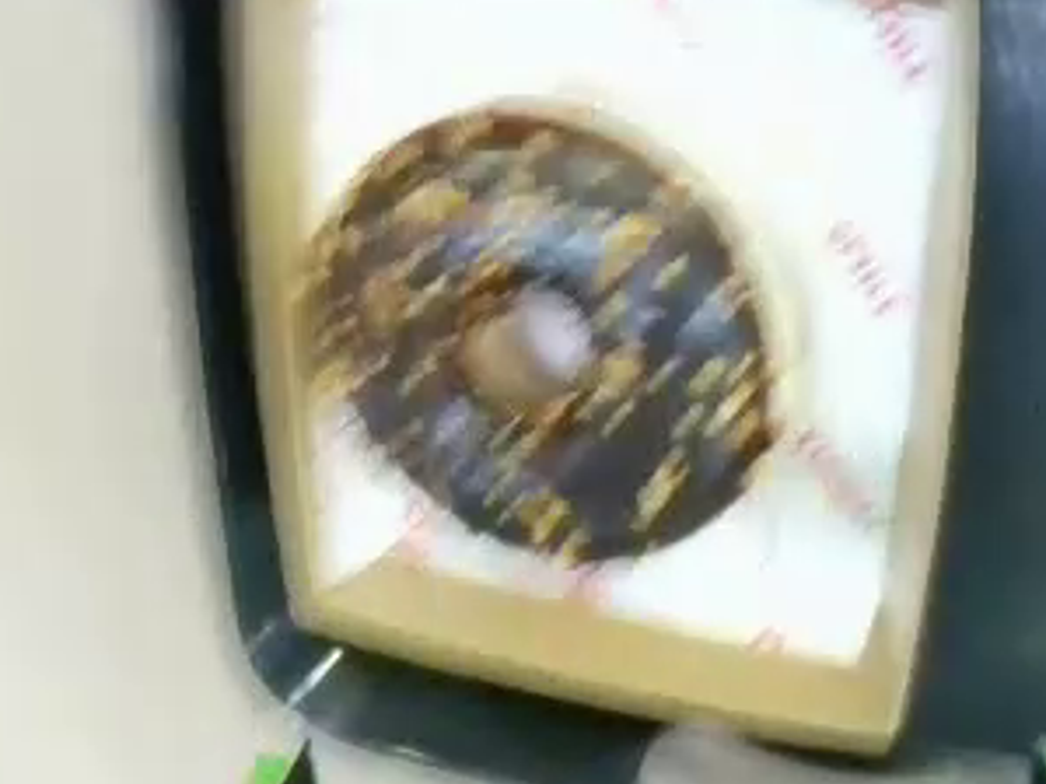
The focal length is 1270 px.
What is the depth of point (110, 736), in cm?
37.9
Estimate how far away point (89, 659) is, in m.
0.369
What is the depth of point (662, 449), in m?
0.234
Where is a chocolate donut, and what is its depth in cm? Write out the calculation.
Pixel: (533, 316)
Edge pixels: (368, 165), (730, 500)
Apparent span = √((730 - 368)² + (500 - 165)²) = 493 px
Actual span ≈ 9.3 cm
Depth = focal length × actual span / apparent span = 1270 × 9.3 / 493 = 24.0 cm
